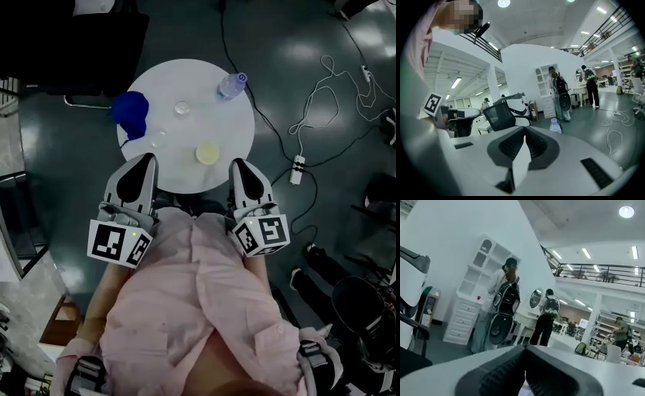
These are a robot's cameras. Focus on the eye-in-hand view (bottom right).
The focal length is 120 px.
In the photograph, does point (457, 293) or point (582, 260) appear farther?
point (582, 260)

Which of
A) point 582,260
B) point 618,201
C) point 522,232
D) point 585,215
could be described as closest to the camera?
point 522,232

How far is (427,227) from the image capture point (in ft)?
4.828

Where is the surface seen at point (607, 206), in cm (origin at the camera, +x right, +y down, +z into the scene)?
(365.7, -383.1, 367.0)

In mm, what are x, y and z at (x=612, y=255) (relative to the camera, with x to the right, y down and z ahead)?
(5092, -2274, 5669)

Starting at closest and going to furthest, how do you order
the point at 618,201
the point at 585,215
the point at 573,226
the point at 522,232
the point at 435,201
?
the point at 435,201, the point at 522,232, the point at 618,201, the point at 585,215, the point at 573,226

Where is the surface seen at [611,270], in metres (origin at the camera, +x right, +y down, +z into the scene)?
(3.975, -1.152, 4.602)

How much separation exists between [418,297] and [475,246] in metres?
1.490

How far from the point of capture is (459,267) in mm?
1968

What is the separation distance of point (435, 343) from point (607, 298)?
556.5cm

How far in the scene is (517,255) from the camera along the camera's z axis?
242.7 cm

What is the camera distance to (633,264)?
17.153ft

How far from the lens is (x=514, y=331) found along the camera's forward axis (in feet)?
8.771

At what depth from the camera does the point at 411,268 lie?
660mm

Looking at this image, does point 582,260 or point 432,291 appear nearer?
point 432,291

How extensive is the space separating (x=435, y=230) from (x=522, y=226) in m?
1.833

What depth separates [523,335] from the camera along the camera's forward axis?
114.03 inches

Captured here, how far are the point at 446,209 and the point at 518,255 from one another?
1702 millimetres

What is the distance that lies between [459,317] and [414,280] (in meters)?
1.052

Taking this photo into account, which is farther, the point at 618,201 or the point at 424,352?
the point at 618,201

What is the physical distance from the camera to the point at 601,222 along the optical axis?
4.519 metres

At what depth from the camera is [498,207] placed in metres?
2.080

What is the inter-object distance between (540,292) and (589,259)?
5415 millimetres
